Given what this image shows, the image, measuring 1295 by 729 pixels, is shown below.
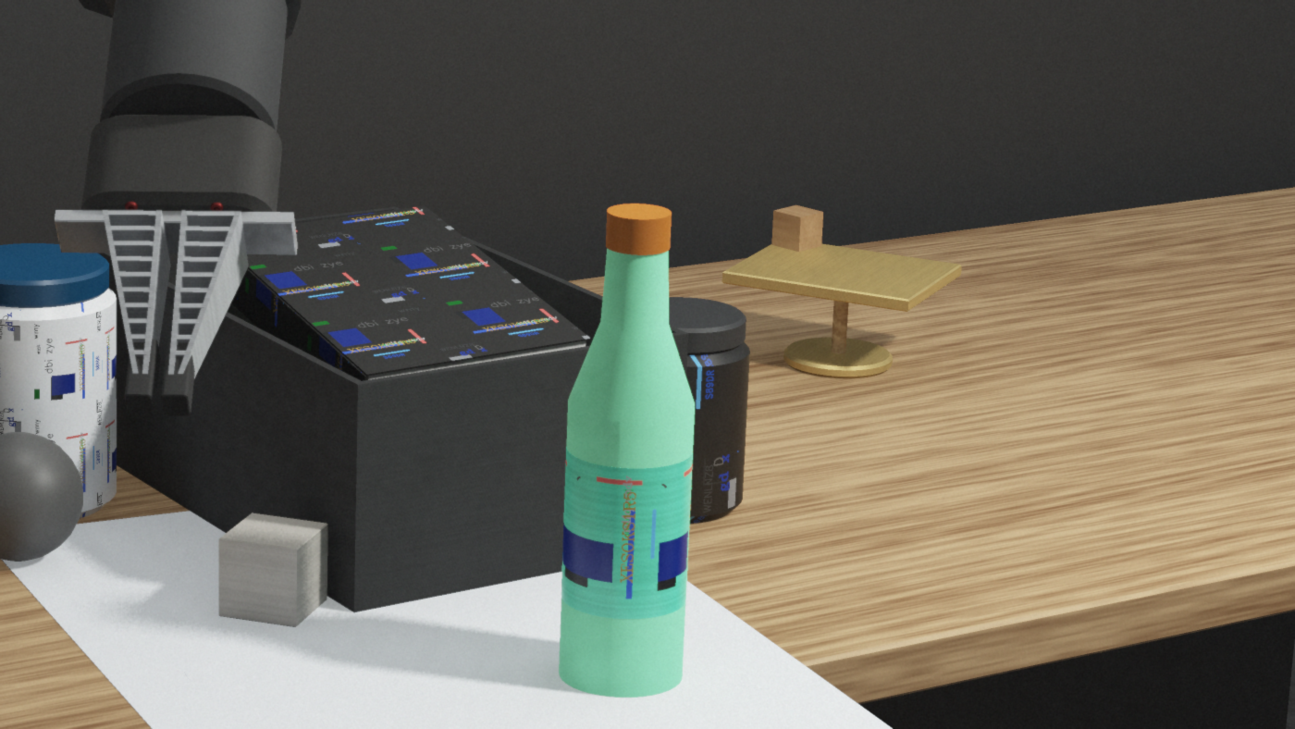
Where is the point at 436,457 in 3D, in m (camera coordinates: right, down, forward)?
(-0.107, 0.047, 1.764)

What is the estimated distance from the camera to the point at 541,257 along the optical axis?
2448 millimetres

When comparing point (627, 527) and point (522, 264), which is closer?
point (627, 527)

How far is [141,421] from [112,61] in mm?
529

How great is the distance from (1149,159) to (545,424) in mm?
1055

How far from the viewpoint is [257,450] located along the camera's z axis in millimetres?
1823

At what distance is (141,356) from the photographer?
4.449 feet

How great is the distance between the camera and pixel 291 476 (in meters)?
1.80

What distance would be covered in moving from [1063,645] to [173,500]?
1.610 ft

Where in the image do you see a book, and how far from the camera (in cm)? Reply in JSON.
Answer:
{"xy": [397, 298], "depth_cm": 186.4}

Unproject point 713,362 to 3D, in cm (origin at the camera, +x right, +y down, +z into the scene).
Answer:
(3.6, -0.1, 188.4)

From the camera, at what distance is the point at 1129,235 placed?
2567 mm

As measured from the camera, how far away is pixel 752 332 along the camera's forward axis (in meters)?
2.28

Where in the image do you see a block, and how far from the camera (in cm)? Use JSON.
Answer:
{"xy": [797, 228], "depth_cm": 223.0}

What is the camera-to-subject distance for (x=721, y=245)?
2531 millimetres

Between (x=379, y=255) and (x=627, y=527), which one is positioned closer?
(x=627, y=527)

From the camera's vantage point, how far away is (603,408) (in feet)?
5.35

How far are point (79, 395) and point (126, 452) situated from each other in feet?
0.35

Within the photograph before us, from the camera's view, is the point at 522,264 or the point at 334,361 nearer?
the point at 334,361
